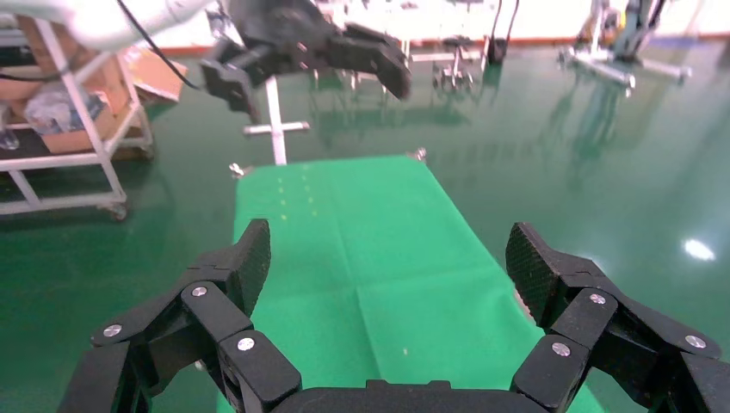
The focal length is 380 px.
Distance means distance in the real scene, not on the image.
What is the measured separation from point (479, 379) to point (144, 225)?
1549 millimetres

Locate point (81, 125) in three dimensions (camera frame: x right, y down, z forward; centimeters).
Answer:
(-109.7, -32.8, 142.5)

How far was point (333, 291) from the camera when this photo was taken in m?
0.780

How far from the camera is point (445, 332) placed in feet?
2.278

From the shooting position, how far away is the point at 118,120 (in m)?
1.700

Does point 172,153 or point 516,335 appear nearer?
point 516,335

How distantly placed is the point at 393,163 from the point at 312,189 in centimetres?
27.8

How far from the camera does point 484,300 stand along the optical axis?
748 mm

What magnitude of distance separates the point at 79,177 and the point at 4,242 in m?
0.410

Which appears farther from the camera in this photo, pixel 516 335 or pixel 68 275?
pixel 68 275

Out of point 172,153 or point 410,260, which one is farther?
point 172,153

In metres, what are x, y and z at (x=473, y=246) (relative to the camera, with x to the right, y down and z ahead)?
(0.247, 0.083, 0.872)

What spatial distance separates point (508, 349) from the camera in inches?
26.01

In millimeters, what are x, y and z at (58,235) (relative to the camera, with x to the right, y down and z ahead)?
(-1324, 106, 1595)

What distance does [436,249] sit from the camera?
869 millimetres

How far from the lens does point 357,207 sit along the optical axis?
39.56 inches

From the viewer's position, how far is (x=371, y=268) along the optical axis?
2.727 feet

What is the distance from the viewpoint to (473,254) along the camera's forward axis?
0.855 metres

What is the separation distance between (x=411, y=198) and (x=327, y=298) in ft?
1.302

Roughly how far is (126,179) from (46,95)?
0.576 meters

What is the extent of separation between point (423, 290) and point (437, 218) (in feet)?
0.798

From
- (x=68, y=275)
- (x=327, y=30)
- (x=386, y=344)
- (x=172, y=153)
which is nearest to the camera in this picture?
(x=327, y=30)

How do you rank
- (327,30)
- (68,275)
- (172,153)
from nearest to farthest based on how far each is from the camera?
(327,30) < (68,275) < (172,153)
